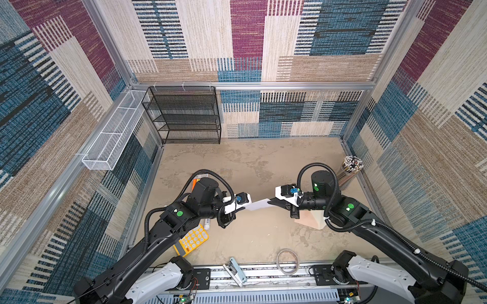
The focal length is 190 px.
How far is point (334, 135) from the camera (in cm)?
126.1
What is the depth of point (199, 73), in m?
0.923
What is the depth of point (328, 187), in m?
0.527
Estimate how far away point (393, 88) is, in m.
0.849
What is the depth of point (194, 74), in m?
0.925
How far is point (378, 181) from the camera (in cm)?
96.6
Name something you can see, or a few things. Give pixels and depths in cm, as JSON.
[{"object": "black wire shelf rack", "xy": [180, 114], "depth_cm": 111.7}, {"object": "cup of pencils", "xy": [352, 165], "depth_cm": 86.2}]
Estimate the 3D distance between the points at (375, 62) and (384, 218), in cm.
74.5
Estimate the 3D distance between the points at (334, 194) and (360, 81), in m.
0.748
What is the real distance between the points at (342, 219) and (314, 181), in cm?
11.9
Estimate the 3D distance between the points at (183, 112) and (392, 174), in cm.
110.3
